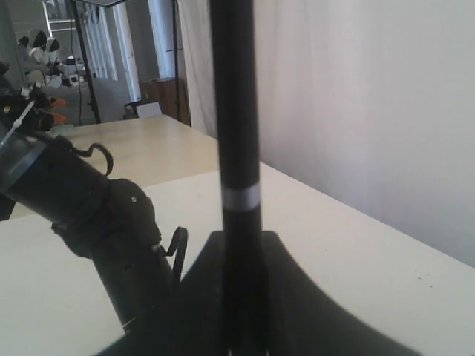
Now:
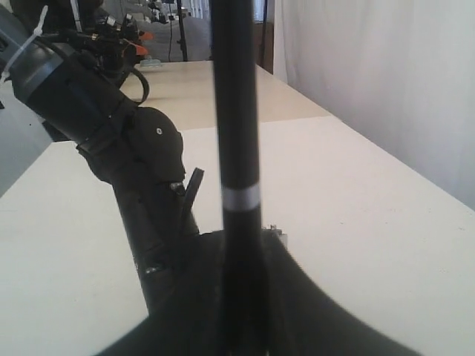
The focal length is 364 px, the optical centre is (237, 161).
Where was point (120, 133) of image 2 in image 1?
[100, 207]
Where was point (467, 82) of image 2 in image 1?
[363, 123]
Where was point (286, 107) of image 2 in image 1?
[213, 156]
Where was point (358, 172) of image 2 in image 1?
[290, 208]
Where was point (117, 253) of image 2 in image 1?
[81, 329]
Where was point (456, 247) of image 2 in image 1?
[384, 260]
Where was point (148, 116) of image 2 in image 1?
[123, 187]
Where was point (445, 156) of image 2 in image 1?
[357, 185]
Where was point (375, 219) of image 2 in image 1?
[315, 248]
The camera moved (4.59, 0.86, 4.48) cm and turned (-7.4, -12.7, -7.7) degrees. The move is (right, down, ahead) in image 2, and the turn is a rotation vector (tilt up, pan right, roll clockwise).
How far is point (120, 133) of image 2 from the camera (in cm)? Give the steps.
Same point in image 1: (100, 207)
Lens distortion: small
With the camera's turn undone = (100, 207) rotated by (7.4, 12.7, 7.7) degrees = (185, 146)
Parallax in x = 185 - 120 = 65 px
Pixels from centre = 185 - 237 = -52 px
Depth = (focal length * move right - pixels from centre * move ahead) / parallax = (364 * 4.59 - (-52) * 4.48) / 65 = (1670.76 - (-232.96)) / 65 = 1903.72 / 65 = 29.3 cm
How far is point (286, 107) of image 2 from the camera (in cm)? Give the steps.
Same point in image 1: (213, 156)
Lens distortion: small
With the camera's turn undone = (213, 156) rotated by (7.4, 12.7, 7.7) degrees = (298, 111)
Parallax in x = 298 - 286 = 12 px
Pixels from centre = 298 - 237 = 61 px
Depth = (focal length * move right - pixels from centre * move ahead) / parallax = (364 * 4.59 - 61 * 4.48) / 12 = (1670.76 - 273.28) / 12 = 1397.48 / 12 = 116.5 cm
